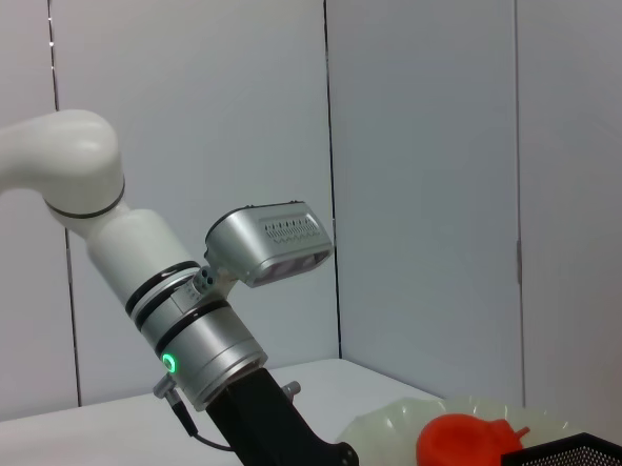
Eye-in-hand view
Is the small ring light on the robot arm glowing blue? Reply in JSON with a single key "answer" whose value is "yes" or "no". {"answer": "no"}
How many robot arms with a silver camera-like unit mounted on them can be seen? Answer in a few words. Just one
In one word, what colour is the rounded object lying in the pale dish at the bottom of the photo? Red
What depth would a depth sensor at the camera report for pixel (109, 79)? (in cm) A rough figure will do. It's about 87 cm away.
